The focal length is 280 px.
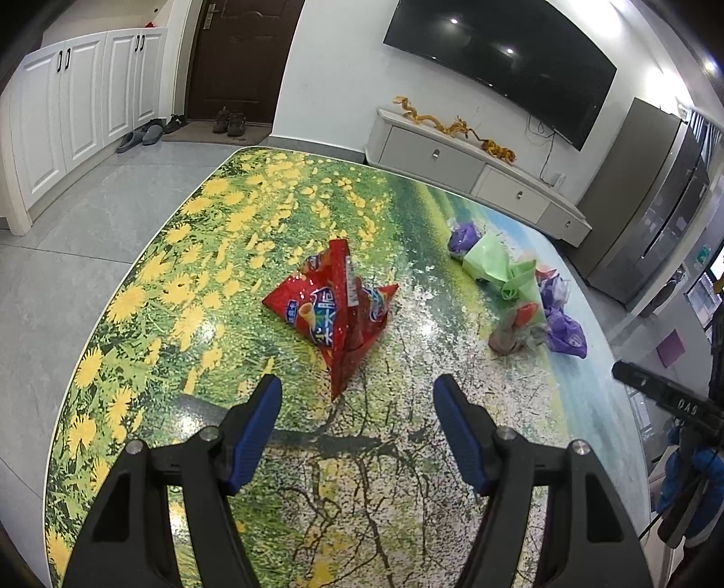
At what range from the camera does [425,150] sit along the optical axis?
4.218ft

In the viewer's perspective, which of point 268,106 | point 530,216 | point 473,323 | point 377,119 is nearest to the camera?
point 473,323

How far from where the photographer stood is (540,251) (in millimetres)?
400

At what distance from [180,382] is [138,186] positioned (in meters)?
1.440

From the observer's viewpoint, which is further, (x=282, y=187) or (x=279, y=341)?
(x=282, y=187)

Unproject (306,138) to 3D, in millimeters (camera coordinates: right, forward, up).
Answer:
(-320, 1485, 1033)

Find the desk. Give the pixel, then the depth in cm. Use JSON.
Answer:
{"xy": [135, 280], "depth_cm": 16.1}

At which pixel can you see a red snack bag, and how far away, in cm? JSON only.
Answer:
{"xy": [337, 312], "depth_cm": 13.2}

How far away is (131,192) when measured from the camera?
3.020 feet

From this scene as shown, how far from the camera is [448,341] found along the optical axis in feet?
0.678

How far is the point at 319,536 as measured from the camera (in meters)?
0.100

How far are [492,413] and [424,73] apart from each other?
1735mm

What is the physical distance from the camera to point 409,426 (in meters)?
0.154

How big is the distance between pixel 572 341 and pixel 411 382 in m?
0.195

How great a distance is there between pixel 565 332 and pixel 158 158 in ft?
6.268

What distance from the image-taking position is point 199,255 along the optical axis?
19.4 cm

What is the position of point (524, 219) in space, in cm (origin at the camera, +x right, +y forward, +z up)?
(114.6, 160.1, 58.7)

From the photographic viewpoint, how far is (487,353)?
8.26 inches

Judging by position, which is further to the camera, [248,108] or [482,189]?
[248,108]
